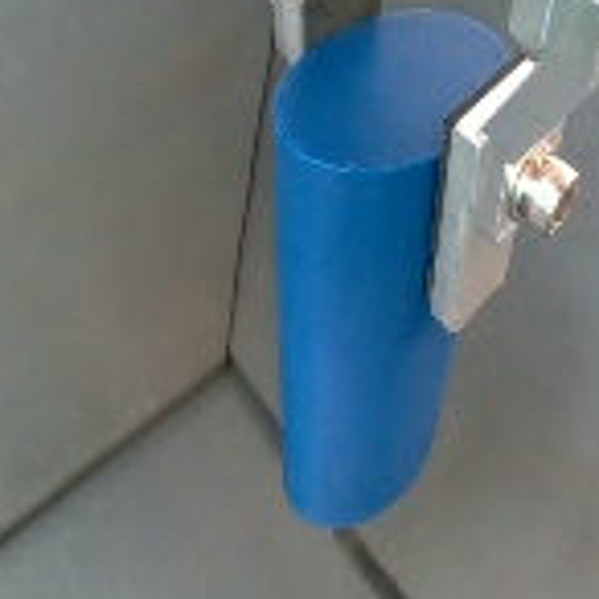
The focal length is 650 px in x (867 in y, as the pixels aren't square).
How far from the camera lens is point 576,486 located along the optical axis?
0.244 m

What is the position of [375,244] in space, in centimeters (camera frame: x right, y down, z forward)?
(1.5, -0.8, 12.4)

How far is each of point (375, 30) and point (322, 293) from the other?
0.150ft

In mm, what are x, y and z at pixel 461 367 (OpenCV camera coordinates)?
(71, 22, 276)

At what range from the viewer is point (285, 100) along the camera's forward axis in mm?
130

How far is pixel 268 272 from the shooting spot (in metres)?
0.338

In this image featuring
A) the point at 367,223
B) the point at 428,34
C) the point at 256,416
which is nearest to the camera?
the point at 367,223

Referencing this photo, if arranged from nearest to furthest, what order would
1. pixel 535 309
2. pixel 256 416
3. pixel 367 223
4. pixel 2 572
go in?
1. pixel 367 223
2. pixel 535 309
3. pixel 2 572
4. pixel 256 416

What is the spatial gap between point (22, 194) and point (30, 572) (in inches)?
4.97

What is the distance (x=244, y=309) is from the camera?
0.345m

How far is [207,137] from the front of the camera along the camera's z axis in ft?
1.117

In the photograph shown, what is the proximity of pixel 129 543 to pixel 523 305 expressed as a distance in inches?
7.66

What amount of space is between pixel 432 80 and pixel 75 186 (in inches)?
8.66

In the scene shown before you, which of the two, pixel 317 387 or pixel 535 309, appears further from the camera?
pixel 535 309

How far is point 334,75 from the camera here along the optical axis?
0.134 meters

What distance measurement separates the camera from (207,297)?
341 millimetres

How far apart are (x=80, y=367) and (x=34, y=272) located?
38mm

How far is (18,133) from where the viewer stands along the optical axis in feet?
0.976

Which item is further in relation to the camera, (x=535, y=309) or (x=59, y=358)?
(x=59, y=358)

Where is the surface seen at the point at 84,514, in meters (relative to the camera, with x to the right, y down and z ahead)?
(-0.101, 0.076, 0.306)

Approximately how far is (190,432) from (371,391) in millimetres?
199

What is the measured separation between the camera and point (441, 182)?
4.69 inches
